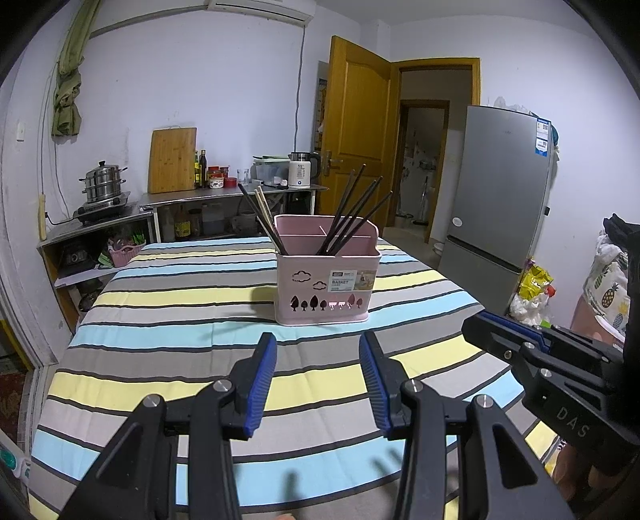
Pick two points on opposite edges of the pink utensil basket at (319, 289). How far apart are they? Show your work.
Physical size ≈ 13.8 cm
Edges: (277, 270), (377, 270)
Size in pixels = 377 − 277 = 100 px
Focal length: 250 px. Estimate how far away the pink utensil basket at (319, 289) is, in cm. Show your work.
Depth = focal length × physical size ÷ size in pixels = 250 × 13.8 ÷ 100 = 34.5 cm
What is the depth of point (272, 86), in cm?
143.7
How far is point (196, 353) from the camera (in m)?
0.278
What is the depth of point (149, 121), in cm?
108.2
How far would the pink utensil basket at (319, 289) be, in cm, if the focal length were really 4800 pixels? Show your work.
Depth = focal length × physical size ÷ size in pixels = 4800 × 13.8 ÷ 100 = 662.4 cm
